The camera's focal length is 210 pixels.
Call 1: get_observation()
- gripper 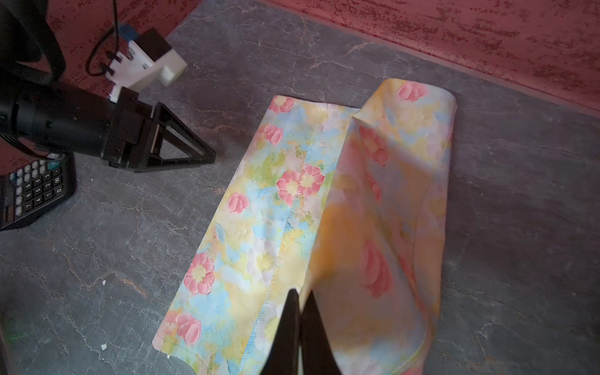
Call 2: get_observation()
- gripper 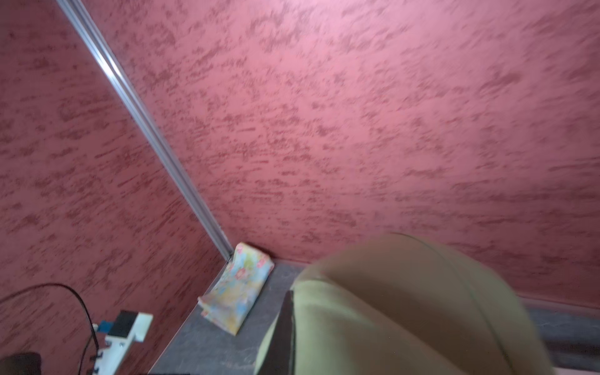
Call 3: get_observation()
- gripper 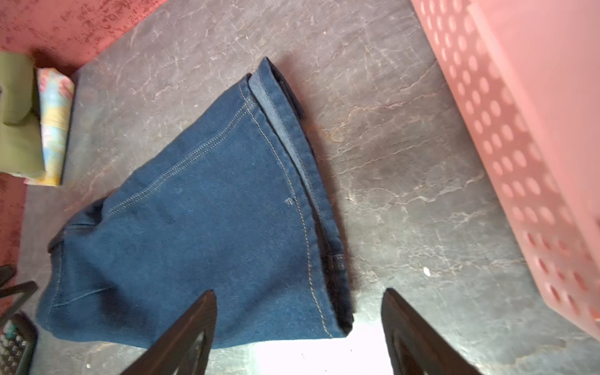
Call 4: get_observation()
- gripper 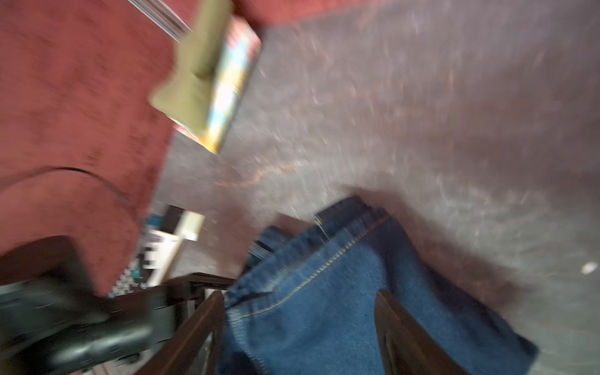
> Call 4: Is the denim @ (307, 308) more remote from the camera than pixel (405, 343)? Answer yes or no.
yes
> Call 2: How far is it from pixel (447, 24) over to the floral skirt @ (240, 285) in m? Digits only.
0.79
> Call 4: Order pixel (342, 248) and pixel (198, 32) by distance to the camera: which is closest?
pixel (342, 248)
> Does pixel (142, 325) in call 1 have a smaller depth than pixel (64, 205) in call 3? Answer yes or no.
yes
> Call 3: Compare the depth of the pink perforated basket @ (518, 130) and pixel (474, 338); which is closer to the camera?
pink perforated basket @ (518, 130)
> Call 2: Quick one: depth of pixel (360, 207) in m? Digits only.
0.52
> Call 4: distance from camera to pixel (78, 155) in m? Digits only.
0.44
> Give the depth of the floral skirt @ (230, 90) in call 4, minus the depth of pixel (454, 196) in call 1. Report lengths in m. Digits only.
0.14
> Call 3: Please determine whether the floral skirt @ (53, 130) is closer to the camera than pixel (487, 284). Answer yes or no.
no
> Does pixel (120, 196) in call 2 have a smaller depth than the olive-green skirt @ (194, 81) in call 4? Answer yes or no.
no
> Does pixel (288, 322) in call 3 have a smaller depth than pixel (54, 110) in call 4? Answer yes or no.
yes
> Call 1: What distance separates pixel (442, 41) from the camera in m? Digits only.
0.33
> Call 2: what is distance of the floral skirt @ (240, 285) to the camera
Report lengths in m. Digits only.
0.72
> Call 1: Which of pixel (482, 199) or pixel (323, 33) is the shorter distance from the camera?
pixel (482, 199)
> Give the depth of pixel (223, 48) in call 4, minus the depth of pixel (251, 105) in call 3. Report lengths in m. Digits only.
0.18
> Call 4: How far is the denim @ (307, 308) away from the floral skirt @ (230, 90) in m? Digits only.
0.37
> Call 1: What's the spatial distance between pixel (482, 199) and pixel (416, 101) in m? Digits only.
0.14
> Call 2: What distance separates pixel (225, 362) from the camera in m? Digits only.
0.57
